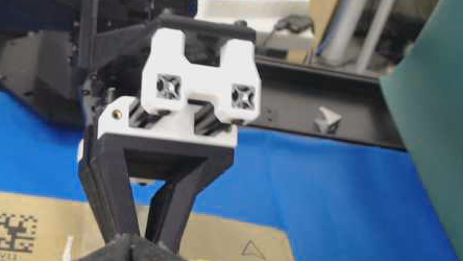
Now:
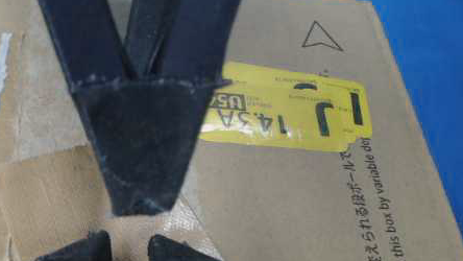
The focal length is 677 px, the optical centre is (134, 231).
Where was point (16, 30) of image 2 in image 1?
[76, 235]
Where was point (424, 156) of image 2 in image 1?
out of view
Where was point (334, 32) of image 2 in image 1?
[261, 248]
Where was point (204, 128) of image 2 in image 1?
out of view
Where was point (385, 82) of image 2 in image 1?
out of view
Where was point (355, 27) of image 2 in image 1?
[274, 246]
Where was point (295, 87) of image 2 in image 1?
out of view
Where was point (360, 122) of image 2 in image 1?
out of view
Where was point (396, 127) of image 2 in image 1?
out of view
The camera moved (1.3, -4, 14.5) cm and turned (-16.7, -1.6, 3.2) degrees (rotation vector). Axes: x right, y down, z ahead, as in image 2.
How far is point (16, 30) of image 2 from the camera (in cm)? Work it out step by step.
In image 1: (76, 235)
Lens distortion: small
With the camera's turn undone = (76, 235) rotated by (16.7, 1.6, -3.2) degrees = (88, 35)
Parallax in x = 88 - 16 = 72 px
Pixels from centre = 88 - 134 = -46 px
Depth = (focal length × move right - pixels from centre × move ahead) / parallax = (677 × 1.3 - (-46) × 14.5) / 72 = (880.1 - (-667)) / 72 = 1547.1 / 72 = 21.5 cm
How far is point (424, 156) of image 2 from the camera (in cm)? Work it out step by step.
In image 1: out of view, so can't triangulate
Depth by eye ≈ 20.9 cm
